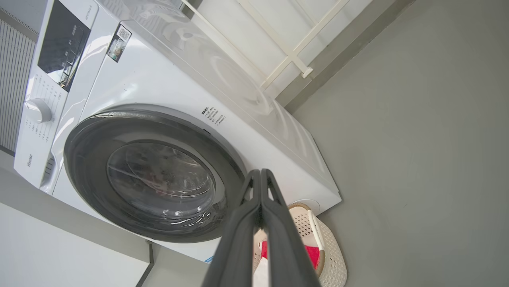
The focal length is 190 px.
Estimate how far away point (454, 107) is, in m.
0.51
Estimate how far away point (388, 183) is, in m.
0.56
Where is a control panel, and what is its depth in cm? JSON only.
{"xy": [59, 48], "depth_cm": 38.0}
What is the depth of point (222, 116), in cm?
44.4
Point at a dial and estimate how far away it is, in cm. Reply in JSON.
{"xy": [38, 110], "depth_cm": 44.5}
